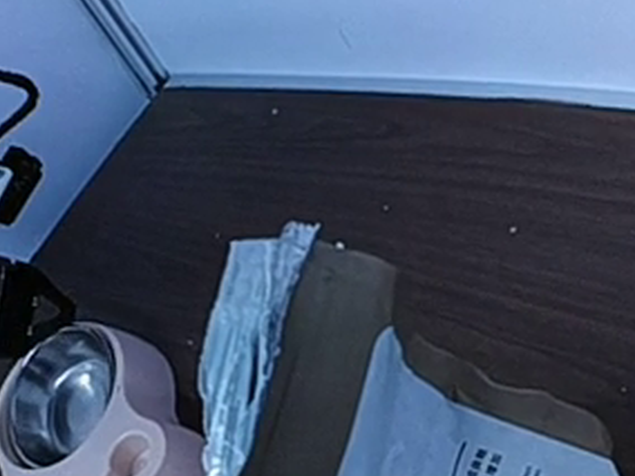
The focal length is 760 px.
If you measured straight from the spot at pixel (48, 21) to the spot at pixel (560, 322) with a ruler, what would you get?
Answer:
about 65.7 cm
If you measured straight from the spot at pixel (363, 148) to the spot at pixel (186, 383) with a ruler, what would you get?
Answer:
about 25.3 cm
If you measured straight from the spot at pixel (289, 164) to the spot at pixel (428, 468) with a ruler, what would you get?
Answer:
about 51.4 cm
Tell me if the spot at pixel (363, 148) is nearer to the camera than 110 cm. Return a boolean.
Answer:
true
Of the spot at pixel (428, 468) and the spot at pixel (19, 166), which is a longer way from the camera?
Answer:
the spot at pixel (19, 166)
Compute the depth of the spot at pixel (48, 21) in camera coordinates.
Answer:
about 81.8 cm
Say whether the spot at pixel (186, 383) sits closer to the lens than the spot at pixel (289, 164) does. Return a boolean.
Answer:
true
